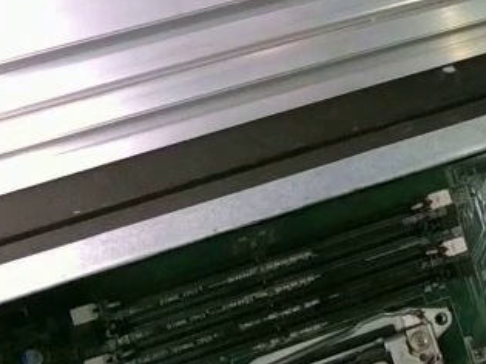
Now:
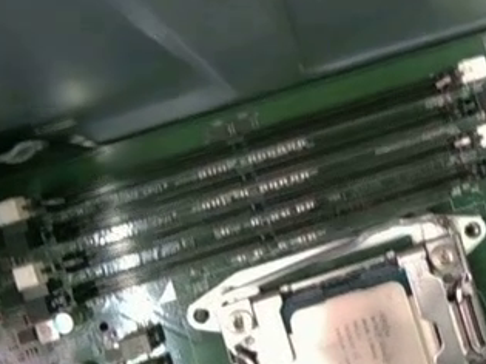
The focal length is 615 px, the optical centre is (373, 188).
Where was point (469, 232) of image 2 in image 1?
[438, 320]
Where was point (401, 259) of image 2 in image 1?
[387, 344]
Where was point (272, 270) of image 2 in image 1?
[285, 355]
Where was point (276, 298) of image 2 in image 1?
out of view
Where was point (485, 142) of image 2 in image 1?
[449, 253]
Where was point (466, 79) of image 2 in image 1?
[434, 206]
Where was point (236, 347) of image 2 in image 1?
out of view
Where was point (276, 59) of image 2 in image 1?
hidden
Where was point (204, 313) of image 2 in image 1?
out of view
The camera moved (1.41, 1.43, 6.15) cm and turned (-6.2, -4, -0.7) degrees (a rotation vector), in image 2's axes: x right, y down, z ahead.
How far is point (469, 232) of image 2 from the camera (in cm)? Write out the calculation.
Match in image 1: (438, 320)
Lens distortion: small
Without the rotation = (438, 320) rotated by (6.2, 4, 0.7) degrees = (479, 254)
Disparity in y = 254 − 232 = 22 px
Pixels from centre = 254 − 188 = 66 px
Depth = (focal length × move down − pixels from centre × move ahead) ÷ disparity = (615 × 1.43 − 66 × 6.15) ÷ 22 = (879.45 − 405.9) ÷ 22 = 473.55 ÷ 22 = 21.5 cm
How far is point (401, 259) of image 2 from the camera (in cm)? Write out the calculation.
Match in image 1: (387, 344)
Lens distortion: small
Without the rotation = (387, 344) rotated by (6.2, 4, 0.7) degrees = (428, 276)
Disparity in x = 428 − 401 = 27 px
Pixels from centre = 428 − 373 = 55 px
Depth = (focal length × move right − pixels from centre × move ahead) ÷ disparity = (615 × 1.41 − 55 × 6.15) ÷ 27 = (867.15 − 338.25) ÷ 27 = 528.9 ÷ 27 = 19.6 cm
